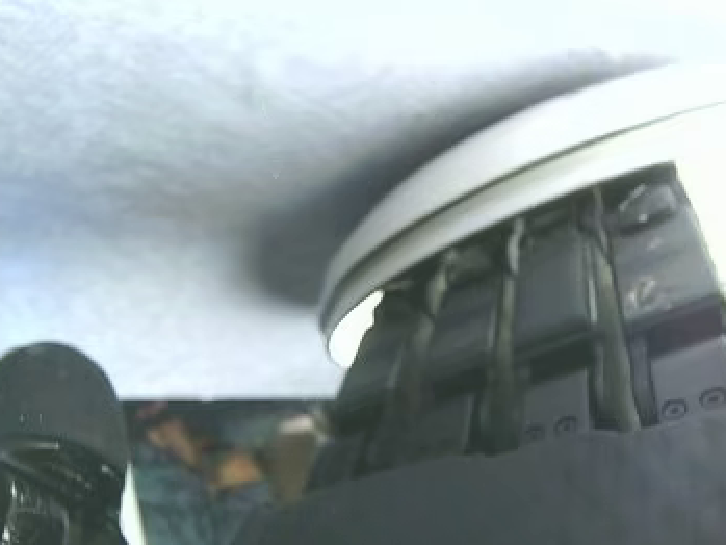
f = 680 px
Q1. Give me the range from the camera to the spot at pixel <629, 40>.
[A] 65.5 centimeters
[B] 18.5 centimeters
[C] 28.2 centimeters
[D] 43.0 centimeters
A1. [B] 18.5 centimeters

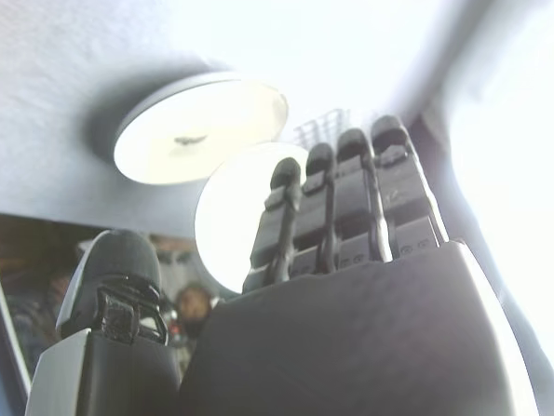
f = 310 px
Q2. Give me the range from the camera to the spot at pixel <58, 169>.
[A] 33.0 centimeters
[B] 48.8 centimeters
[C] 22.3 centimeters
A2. [A] 33.0 centimeters

